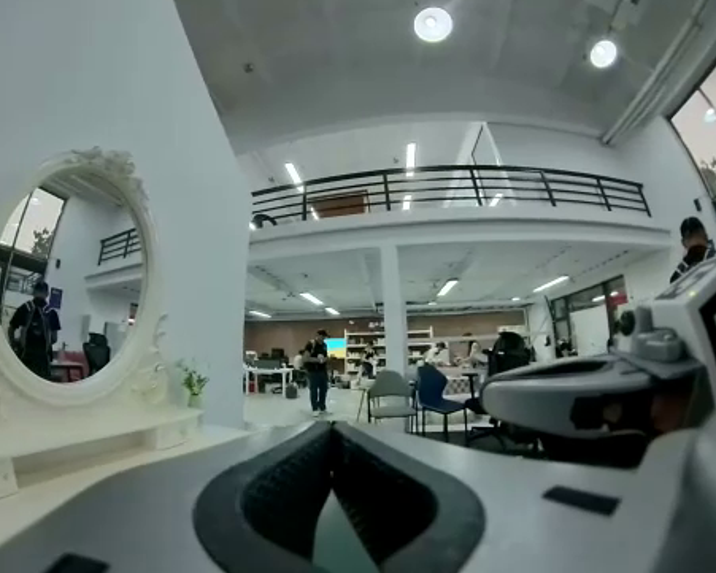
* **pixel of the small potted plant:** (192, 384)
